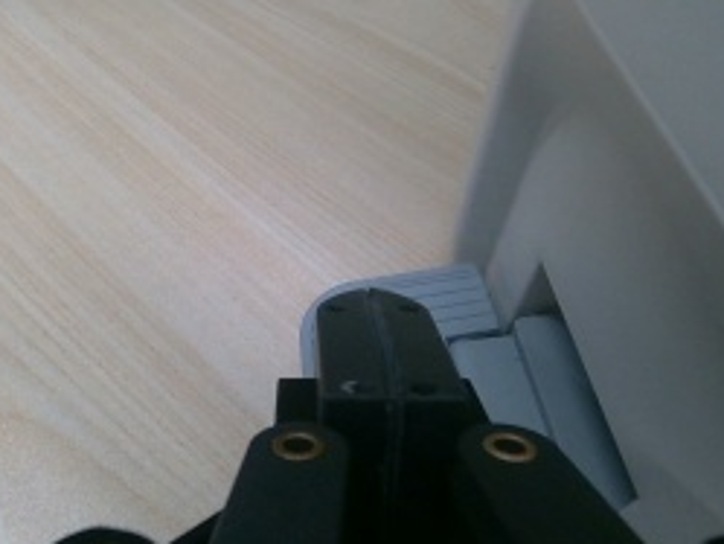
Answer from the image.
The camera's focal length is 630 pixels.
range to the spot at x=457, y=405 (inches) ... 2.9
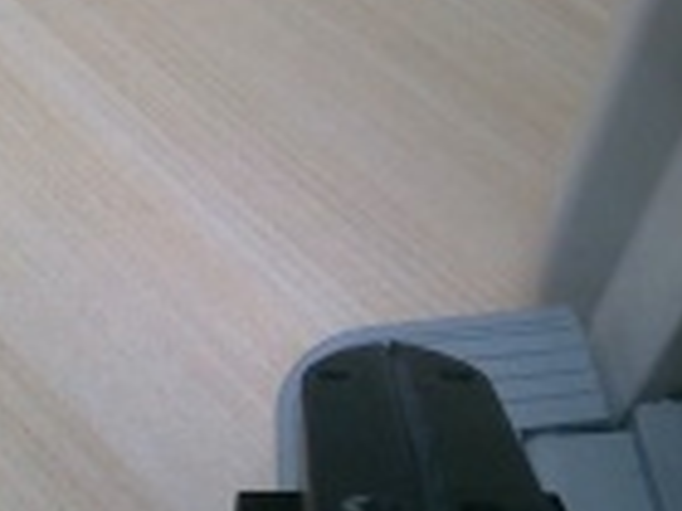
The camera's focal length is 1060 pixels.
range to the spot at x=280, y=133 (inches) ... 6.5
